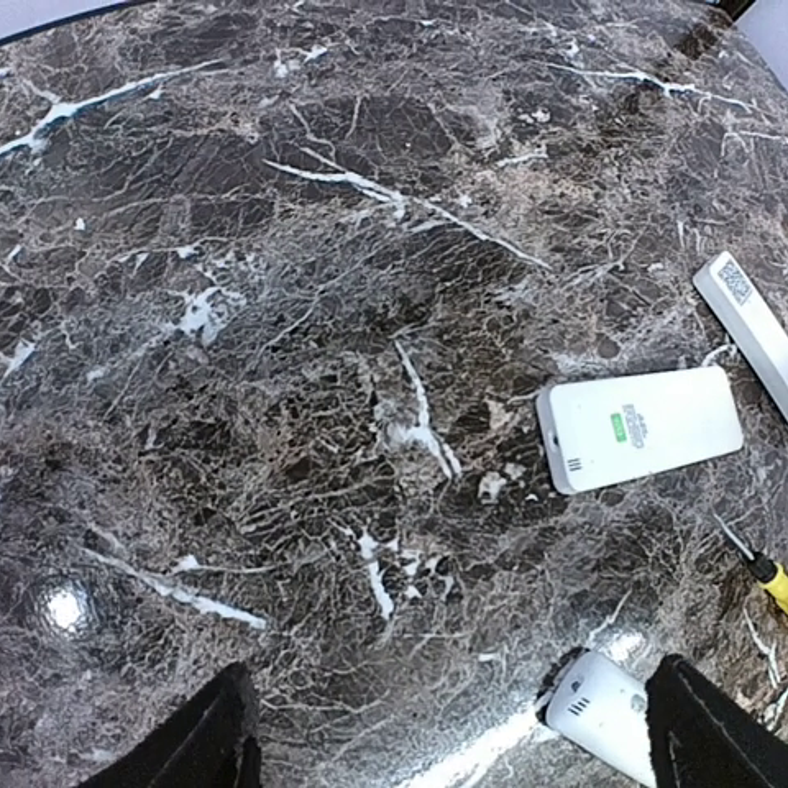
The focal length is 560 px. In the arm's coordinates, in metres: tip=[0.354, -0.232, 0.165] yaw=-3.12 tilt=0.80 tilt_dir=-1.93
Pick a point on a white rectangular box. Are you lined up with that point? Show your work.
White rectangular box: pixel (614, 430)
Going straight down, the gripper lands at: (329, 625)
Offset right in the image ≈ 0.139 m
Offset up in the image ≈ 0.092 m
Image right, in the arm's axes = (cos(yaw), sin(yaw)) = (cos(-3.12), sin(-3.12)) = (-1.000, -0.022)
Image up, in the arm's axes = (-sin(yaw), cos(yaw)) = (0.022, -1.000)
Move = offset right · image right + offset up · image up = 0.139 · (-1.000, -0.022) + 0.092 · (0.022, -1.000) = (-0.137, -0.095) m
New position = tip + move = (0.354, -0.232) + (-0.137, -0.095) = (0.217, -0.327) m
Distance to move = √((-0.137)² + (-0.095)²) = 0.167 m
Lined up (within 0.02 m)? 0.167 ≥ 0.02, so no
